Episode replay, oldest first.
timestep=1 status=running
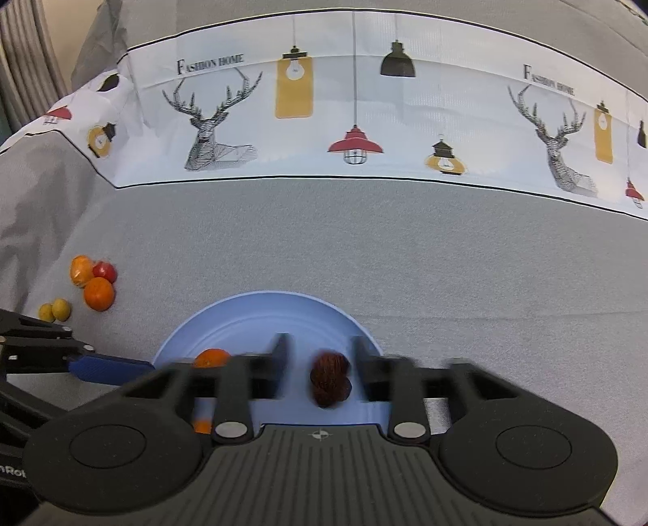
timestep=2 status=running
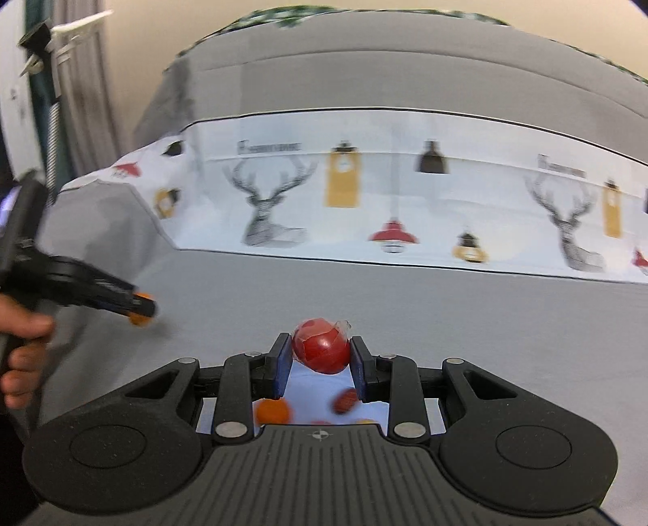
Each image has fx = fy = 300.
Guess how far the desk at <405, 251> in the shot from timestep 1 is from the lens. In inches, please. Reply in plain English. Estimated at 12.3 inches.
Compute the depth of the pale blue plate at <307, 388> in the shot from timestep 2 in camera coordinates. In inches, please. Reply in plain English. Its depth is about 11.9 inches.
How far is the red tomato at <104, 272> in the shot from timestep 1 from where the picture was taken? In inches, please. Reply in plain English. I'd say 11.4 inches.
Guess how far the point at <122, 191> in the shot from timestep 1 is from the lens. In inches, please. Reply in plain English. Depth: 16.5 inches.
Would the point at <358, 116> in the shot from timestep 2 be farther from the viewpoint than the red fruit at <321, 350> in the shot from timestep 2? yes
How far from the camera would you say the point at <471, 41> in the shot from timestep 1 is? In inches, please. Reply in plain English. 13.5 inches or so.
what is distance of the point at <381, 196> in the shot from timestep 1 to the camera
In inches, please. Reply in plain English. 14.6 inches from the camera.
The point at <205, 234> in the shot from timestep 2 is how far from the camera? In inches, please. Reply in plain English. Its depth is about 22.6 inches.
